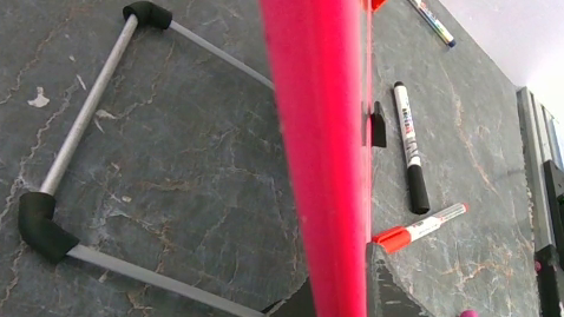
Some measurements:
| the marker pen near <397, 236> forward separation from fingertips along the gripper's axis (cm) | 10.1 |
| sideways move to the marker pen near <397, 236> (cm) | 2.6 to the right |
